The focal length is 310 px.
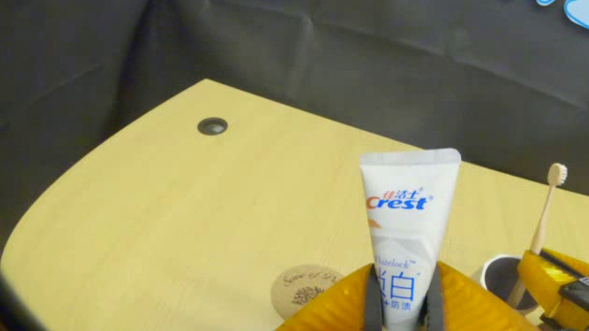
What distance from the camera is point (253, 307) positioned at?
0.32 m

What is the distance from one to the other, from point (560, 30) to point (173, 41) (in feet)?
3.88

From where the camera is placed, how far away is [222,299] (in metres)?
0.33

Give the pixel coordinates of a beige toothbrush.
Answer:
(544, 208)

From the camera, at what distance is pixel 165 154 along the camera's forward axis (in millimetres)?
528

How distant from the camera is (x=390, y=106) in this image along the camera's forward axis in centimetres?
70.6

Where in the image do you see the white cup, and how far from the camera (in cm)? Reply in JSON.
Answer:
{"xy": [495, 270], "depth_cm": 25.5}

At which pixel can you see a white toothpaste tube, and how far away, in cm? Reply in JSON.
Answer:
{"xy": [406, 208], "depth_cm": 9.5}

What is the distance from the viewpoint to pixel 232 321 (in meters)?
0.30

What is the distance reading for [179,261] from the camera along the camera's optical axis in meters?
0.36

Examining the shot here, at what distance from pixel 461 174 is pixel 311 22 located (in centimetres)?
55.3

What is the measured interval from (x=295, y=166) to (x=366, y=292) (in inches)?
17.22

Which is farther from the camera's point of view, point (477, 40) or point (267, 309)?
point (477, 40)

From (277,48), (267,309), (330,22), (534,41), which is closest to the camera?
(267,309)

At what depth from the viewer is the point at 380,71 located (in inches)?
26.32

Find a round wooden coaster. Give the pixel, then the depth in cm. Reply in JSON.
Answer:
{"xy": [299, 290], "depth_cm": 34.6}

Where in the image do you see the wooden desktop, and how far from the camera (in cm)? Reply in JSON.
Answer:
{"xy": [179, 208], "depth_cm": 43.7}

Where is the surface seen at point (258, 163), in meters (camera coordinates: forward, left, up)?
(0.541, 0.066, 0.004)

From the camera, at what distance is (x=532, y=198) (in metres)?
0.49

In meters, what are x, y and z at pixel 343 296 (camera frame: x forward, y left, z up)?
(0.113, -0.015, -0.062)

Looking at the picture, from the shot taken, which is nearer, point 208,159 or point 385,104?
point 208,159

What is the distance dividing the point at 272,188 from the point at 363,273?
0.37 metres
